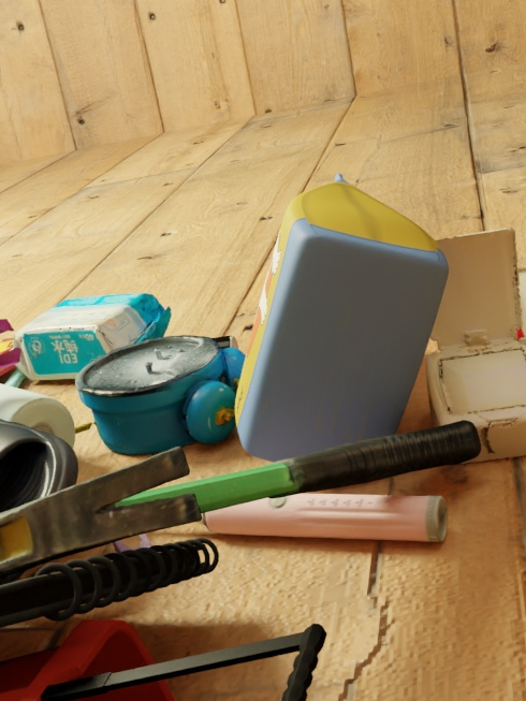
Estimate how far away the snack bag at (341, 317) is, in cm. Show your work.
Edges: (339, 174), (255, 457)
Physical size ≈ 20.6 cm
Apparent size = √((339 − 255)² + (457 − 174)²) = 295 px
Focal length ≈ 990 px
Depth = focal length × physical size / apparent size = 990 × 20.6 / 295 = 69.1 cm
